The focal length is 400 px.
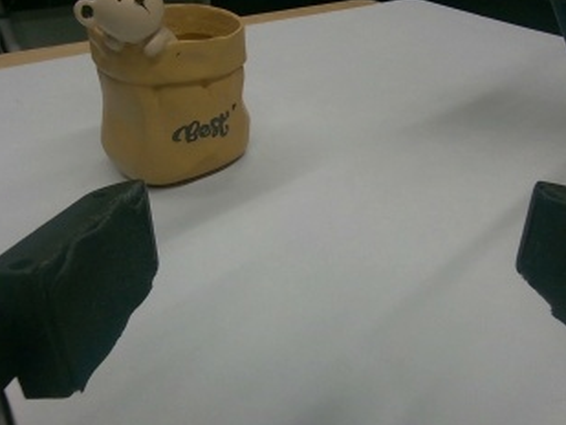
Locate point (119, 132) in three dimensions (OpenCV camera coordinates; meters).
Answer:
(-0.084, -0.041, 0.213)

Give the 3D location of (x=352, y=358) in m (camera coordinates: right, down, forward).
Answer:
(0.027, 0.055, 0.149)

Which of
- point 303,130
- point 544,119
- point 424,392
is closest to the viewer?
point 424,392

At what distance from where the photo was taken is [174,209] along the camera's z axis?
0.706 ft

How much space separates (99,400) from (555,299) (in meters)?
0.139

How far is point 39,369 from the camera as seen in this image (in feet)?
0.210

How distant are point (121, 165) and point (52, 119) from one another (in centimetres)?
10.4

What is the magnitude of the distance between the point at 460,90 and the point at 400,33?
0.169m

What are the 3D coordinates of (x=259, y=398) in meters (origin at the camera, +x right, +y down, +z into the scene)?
(-0.008, 0.064, 0.138)

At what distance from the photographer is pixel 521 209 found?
0.725 feet

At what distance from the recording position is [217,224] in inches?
8.13

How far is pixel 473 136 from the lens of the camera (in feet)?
0.945

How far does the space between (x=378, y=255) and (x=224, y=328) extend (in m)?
0.081

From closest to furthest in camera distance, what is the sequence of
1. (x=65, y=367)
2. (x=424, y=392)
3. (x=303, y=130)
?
(x=65, y=367) → (x=424, y=392) → (x=303, y=130)

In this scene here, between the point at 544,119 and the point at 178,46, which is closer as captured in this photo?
the point at 178,46

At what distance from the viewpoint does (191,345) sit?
0.153 m

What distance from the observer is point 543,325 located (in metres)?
0.161

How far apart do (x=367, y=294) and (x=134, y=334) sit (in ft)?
0.316

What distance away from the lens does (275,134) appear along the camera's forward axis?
280 mm

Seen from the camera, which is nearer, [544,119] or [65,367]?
[65,367]

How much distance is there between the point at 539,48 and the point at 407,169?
0.359 m

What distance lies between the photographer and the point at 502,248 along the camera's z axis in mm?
196

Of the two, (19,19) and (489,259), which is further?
(19,19)
